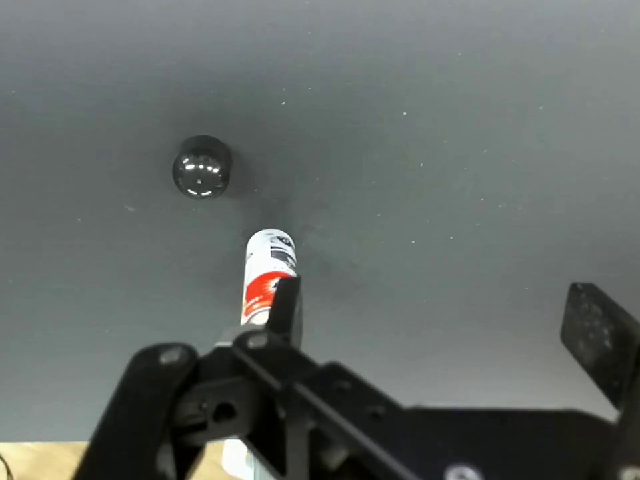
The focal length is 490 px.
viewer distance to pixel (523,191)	545 mm
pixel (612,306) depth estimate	133 mm
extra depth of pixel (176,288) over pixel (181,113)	98 mm
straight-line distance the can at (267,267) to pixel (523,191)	301 mm
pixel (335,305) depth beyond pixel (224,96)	136 mm
